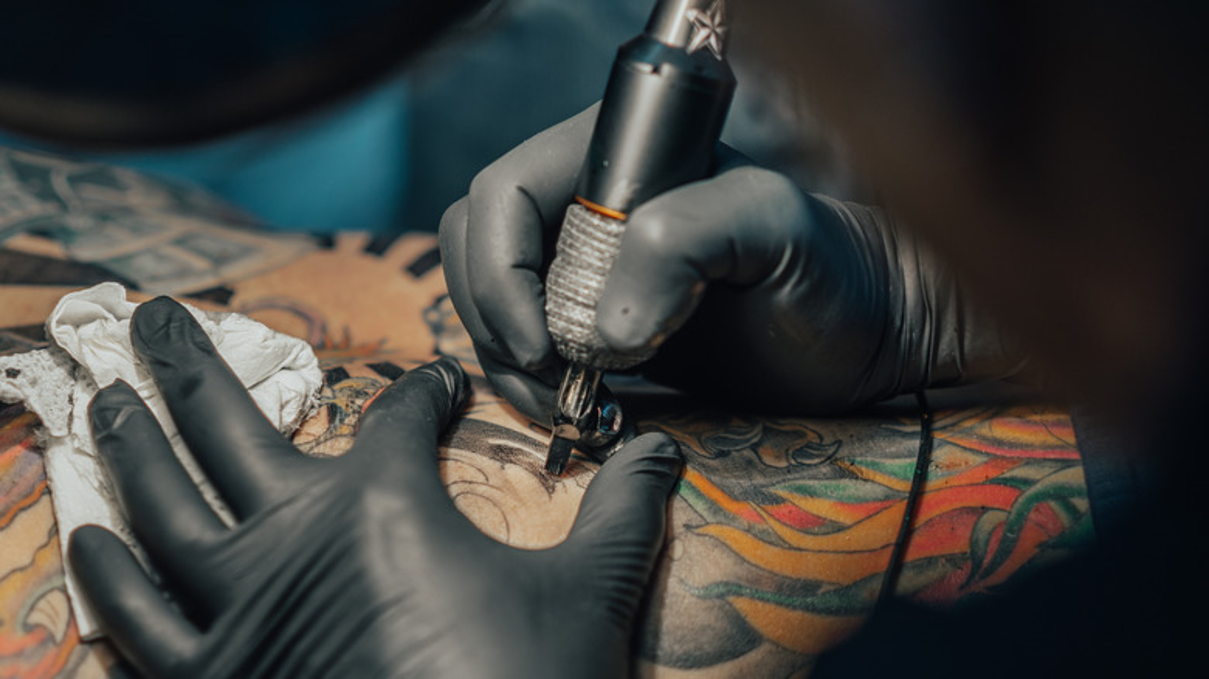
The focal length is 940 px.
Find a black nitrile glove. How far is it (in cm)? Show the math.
Pixel: (715, 290)
Opposite edges: (440, 244), (1017, 351)
Size in pixels = sqrt((1017 - 440)^2 + (351 - 244)^2) = 587 px
Physical size: about 16.5 cm
Distance from the camera = focal length * physical size / size in pixels = 940 * 16.5 / 587 = 26.4 cm
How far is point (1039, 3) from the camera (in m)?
0.145
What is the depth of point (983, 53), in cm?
14.8
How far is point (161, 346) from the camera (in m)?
0.245
